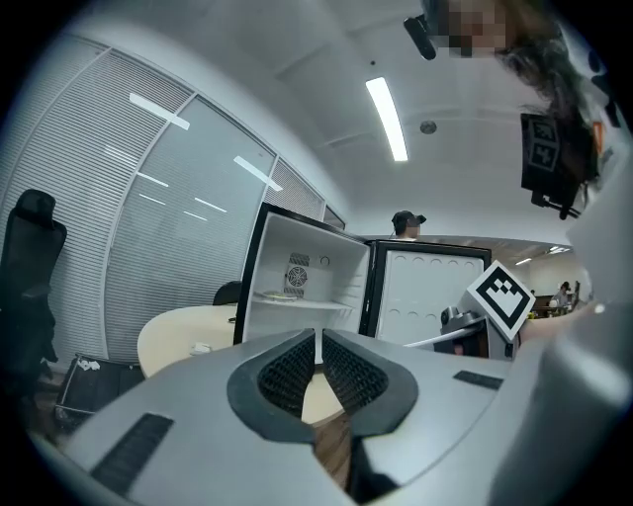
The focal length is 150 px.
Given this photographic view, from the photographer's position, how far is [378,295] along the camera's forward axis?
0.458 meters

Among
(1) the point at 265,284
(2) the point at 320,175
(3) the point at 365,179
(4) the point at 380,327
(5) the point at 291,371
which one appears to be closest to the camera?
(5) the point at 291,371

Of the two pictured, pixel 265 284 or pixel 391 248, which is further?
pixel 265 284

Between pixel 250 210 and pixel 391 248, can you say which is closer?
pixel 391 248

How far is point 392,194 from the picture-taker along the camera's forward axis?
2.715 metres

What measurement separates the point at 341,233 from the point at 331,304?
0.266 meters

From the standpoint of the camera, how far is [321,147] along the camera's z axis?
7.425 ft

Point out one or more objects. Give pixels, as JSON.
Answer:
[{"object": "ceiling light strip", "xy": [387, 119]}]

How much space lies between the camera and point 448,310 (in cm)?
14.3

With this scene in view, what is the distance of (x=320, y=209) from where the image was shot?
92.41 inches

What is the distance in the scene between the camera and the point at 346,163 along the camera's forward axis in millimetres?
2800

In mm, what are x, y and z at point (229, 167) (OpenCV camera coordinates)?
(-807, -795, 1146)

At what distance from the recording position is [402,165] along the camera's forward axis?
247.2 cm

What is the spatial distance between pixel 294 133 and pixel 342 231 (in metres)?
2.117

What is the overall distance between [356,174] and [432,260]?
322.1 cm

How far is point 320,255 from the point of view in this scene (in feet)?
2.180

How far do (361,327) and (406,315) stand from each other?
153 millimetres

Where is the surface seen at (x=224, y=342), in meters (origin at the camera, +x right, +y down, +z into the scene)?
(-0.353, 0.335, 0.460)
